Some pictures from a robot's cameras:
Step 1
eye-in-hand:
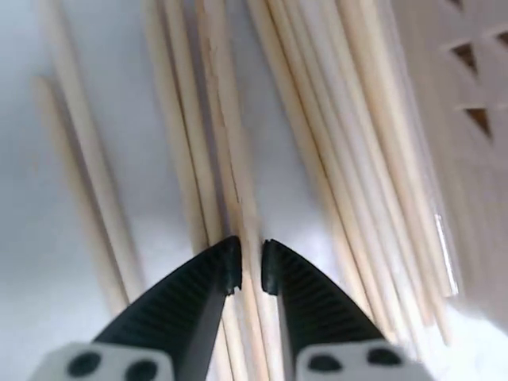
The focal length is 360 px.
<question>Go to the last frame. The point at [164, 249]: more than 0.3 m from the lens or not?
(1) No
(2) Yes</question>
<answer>1</answer>
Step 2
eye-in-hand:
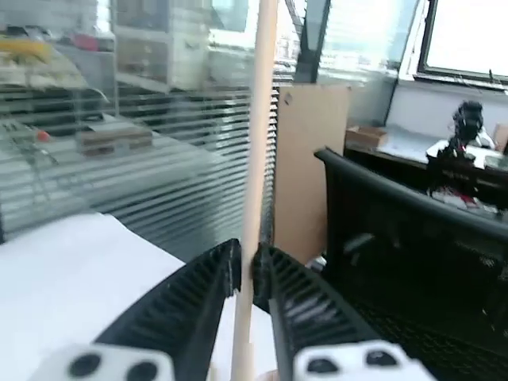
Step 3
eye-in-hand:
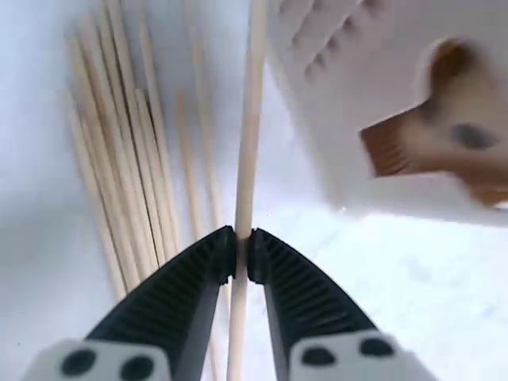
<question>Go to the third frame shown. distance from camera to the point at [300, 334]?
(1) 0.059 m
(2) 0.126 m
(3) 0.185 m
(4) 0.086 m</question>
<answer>4</answer>
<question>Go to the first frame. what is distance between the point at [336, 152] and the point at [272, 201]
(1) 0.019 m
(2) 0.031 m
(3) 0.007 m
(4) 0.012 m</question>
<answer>2</answer>
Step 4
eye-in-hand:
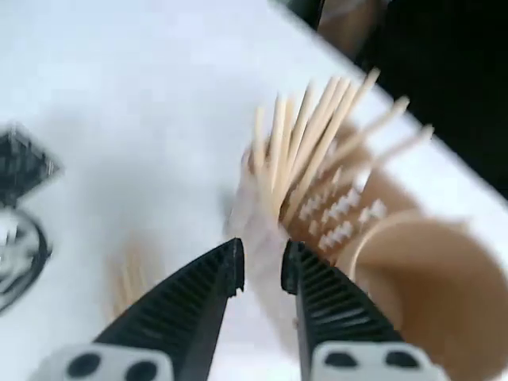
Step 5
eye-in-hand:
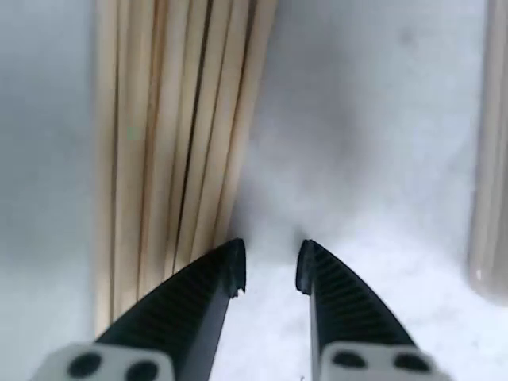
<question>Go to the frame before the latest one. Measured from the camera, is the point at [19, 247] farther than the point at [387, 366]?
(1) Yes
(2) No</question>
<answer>1</answer>
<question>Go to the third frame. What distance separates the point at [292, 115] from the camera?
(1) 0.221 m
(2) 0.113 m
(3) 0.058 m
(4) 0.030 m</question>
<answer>1</answer>
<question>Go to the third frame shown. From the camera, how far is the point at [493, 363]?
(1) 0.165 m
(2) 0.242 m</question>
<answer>2</answer>
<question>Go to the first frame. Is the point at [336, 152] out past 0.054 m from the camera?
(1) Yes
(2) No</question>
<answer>1</answer>
